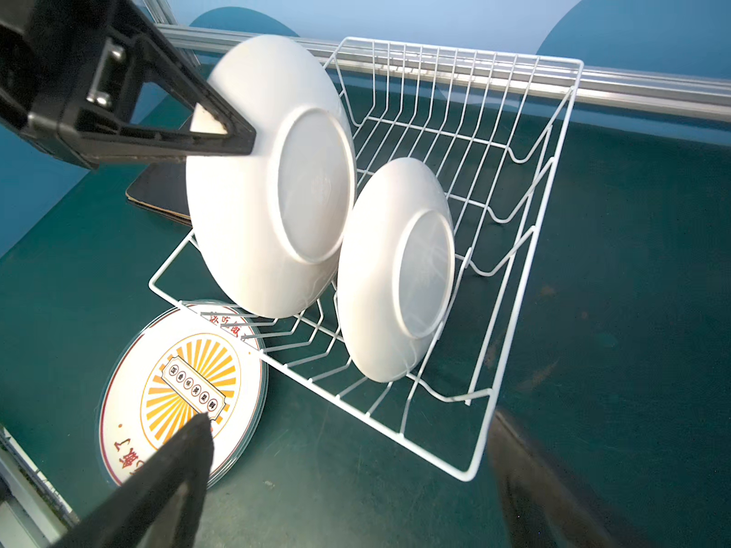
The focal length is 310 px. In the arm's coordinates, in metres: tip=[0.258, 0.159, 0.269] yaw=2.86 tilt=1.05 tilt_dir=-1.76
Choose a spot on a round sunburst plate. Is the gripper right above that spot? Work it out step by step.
Round sunburst plate: at (263, 190)
Going straight down, the gripper lands at: (382, 449)
Error right in the picture ≈ -0.050 m
Error up in the picture ≈ 0.120 m
Picture right, in the arm's axes = (cos(yaw), sin(yaw)) = (cos(2.86), sin(2.86)) = (-0.961, 0.278)
Picture up, in the arm's axes = (-sin(yaw), cos(yaw)) = (-0.278, -0.961)
Move = error right × picture right + error up × picture up = -0.050 × (-0.961, 0.278) + 0.120 × (-0.278, -0.961) = (0.015, -0.129) m
Target = tip + move = (0.258, 0.159) + (0.015, -0.129) = (0.273, 0.030) m
Length of the move = √(0.015² + (-0.129)²) = 0.130 m
Lined up (within 0.02 m)? 0.130 ≥ 0.02, so no
